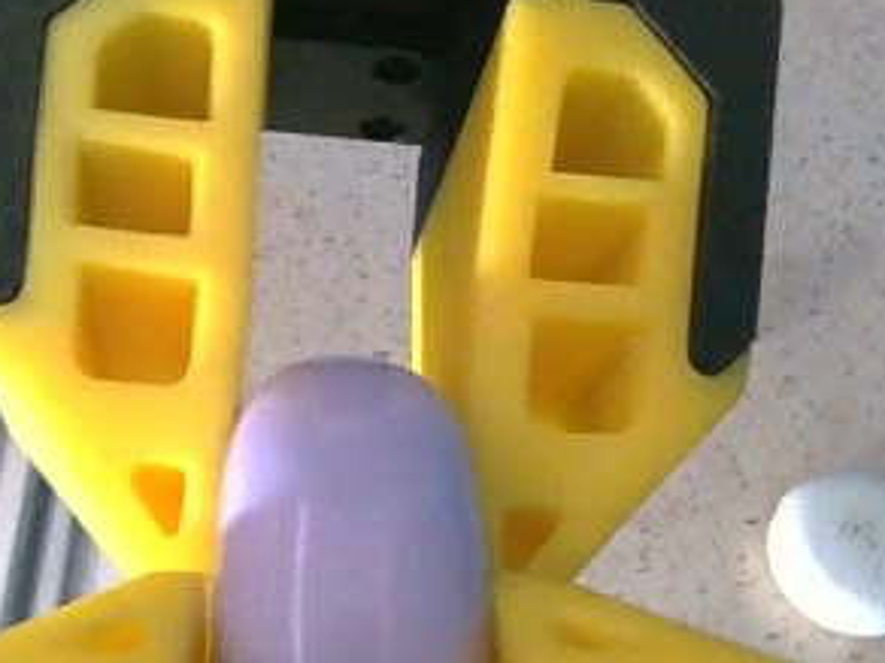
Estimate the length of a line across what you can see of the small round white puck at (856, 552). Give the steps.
Real span ≈ 4.7 cm
Endpoints: (856, 473), (856, 634)
Span in the image = 634 - 473 = 161 px
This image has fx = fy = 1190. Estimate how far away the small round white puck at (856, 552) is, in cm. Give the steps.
Depth = focal length × real span / span in the image = 1190 × 4.7 / 161 = 34.7 cm
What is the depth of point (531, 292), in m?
0.106
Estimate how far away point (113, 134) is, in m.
0.104
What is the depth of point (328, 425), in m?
0.086
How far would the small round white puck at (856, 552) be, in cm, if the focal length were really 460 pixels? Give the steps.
Depth = focal length × real span / span in the image = 460 × 4.7 / 161 = 13.4 cm
